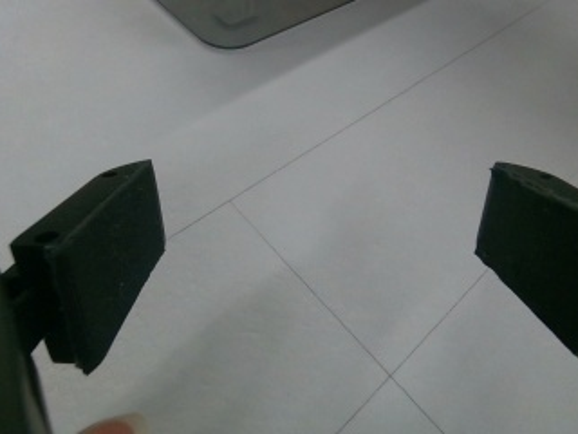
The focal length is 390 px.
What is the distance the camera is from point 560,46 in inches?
10.11

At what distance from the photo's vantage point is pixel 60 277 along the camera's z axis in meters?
0.064

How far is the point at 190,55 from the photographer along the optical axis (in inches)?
8.44

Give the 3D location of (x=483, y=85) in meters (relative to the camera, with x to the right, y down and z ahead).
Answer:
(0.114, -0.077, 0.226)

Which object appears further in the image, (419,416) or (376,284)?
(376,284)

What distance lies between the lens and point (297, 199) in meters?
0.170

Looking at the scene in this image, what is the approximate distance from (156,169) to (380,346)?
11.8 centimetres

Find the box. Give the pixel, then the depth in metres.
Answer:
(246,18), 0.232 metres

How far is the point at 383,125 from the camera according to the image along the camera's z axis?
0.200 metres

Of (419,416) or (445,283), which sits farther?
(445,283)

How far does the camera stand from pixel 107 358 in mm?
128

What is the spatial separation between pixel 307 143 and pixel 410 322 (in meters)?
0.094

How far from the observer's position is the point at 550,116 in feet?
0.714

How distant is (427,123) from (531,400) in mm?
133

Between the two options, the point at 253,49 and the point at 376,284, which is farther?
the point at 253,49

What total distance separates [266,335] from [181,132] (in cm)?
10.3

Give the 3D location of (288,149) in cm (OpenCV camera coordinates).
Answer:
(0.0, -3.2, 18.5)

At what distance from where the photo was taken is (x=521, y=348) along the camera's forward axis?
0.470 ft
